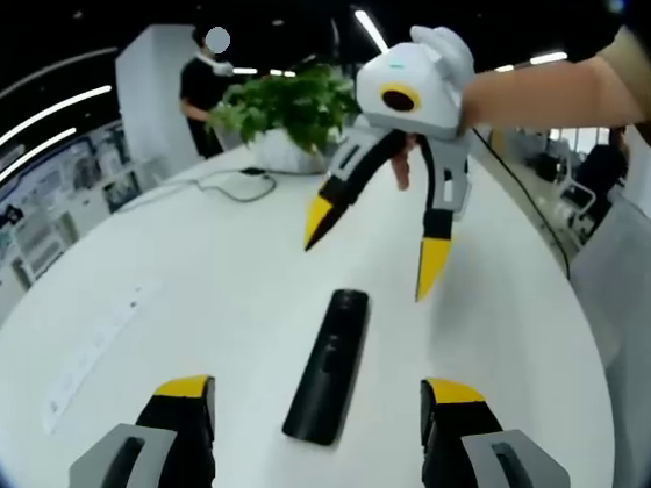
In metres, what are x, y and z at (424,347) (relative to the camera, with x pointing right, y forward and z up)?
(0.092, 0.199, -0.095)

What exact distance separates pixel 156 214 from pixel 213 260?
0.36m

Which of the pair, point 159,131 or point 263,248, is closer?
point 263,248

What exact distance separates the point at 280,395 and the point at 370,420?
0.247 ft

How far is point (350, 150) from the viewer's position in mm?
203

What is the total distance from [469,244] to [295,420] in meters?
0.32

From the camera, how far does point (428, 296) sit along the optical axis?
0.25 m

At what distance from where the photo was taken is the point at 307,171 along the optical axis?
630 millimetres

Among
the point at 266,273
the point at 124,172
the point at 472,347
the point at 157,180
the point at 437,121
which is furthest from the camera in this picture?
the point at 157,180

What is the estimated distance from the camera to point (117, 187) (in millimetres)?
2047

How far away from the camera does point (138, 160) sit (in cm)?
218.5

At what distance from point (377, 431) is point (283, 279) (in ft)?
0.67

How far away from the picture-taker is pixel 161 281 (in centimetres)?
30.5

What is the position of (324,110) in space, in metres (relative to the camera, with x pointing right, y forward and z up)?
(0.000, 0.524, 0.317)

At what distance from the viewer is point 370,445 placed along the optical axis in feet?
0.43

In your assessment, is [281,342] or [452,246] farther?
[452,246]

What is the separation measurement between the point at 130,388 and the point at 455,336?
0.34 metres

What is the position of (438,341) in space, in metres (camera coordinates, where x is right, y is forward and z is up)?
(0.108, 0.203, -0.091)

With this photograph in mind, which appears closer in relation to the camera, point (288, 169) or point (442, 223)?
point (442, 223)

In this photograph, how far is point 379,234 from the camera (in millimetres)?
364

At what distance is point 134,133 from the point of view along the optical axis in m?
2.10

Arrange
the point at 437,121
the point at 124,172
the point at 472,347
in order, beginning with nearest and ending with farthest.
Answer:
the point at 437,121 → the point at 472,347 → the point at 124,172

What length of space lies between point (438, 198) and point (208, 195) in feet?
1.90
